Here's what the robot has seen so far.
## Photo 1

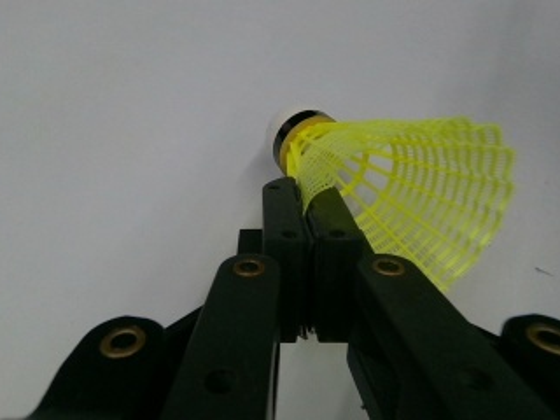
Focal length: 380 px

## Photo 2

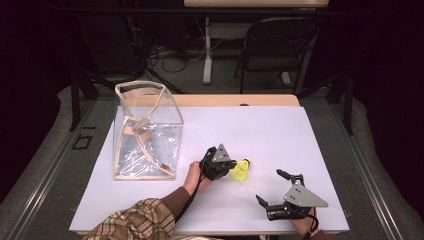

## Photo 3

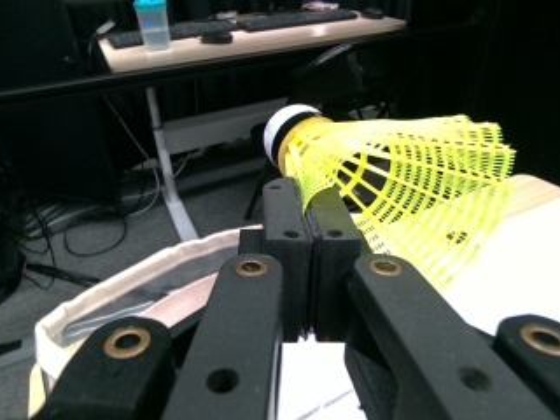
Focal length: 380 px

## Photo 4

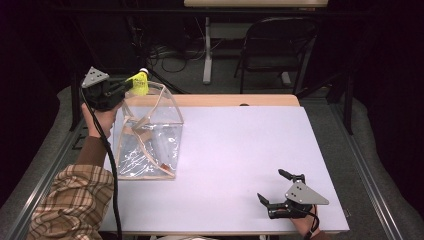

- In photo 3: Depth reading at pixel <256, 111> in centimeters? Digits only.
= 169
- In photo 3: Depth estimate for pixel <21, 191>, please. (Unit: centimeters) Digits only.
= 163
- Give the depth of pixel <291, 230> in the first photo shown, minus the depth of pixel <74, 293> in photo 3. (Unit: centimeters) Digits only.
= -125
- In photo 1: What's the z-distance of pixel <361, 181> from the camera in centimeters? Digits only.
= 14
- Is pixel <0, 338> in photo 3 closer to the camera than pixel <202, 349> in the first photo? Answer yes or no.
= No.
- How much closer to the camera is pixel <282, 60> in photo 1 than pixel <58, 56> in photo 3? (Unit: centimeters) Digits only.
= 104
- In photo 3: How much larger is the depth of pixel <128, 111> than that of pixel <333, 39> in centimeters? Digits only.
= 58
